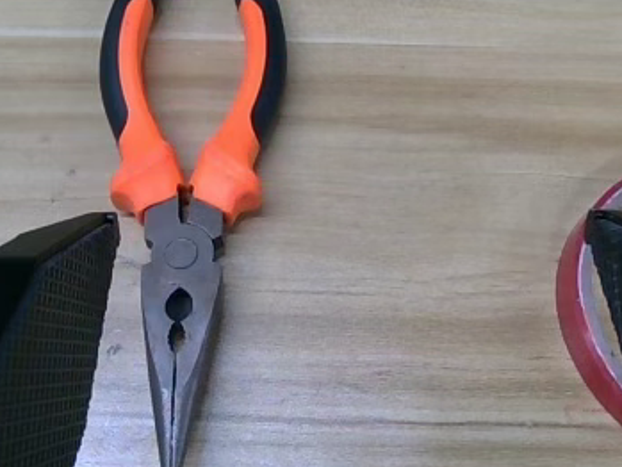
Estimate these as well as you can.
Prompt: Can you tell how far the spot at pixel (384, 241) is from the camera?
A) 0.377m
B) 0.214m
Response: B

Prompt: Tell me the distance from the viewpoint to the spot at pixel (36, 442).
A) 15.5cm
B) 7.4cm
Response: B

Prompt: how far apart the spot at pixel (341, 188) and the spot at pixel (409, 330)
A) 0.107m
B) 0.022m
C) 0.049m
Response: C

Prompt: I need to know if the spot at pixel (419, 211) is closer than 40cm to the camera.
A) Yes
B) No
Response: A

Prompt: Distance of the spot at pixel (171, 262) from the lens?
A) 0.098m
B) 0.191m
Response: B

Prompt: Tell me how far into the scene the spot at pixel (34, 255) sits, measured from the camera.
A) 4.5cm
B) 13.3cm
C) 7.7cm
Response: C

